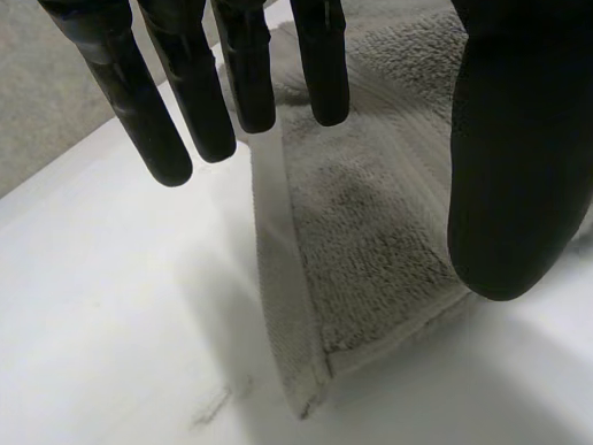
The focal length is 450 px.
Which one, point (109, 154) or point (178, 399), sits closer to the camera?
point (178, 399)

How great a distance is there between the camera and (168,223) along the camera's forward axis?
0.286 metres

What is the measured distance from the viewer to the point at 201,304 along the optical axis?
208 mm

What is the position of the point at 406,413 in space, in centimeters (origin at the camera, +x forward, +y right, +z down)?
(12.8, 3.2, 5.6)

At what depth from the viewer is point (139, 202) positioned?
337 millimetres

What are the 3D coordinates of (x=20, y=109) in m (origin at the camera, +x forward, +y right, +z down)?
(0.596, -0.352, -0.144)

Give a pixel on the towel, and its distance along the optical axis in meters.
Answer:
(356, 230), 0.188 meters

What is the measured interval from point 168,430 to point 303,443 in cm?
5.7

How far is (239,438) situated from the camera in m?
0.146

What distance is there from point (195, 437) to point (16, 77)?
589 millimetres

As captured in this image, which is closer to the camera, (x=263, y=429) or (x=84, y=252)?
(x=263, y=429)

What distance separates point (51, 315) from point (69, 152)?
15.65 inches

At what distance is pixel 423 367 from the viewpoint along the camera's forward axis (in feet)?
0.447

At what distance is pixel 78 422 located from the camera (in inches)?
7.53

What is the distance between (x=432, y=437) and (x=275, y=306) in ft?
0.259

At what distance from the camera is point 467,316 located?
5.59 inches

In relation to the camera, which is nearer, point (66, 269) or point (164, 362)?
point (164, 362)

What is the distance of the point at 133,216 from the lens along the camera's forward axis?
32.3cm
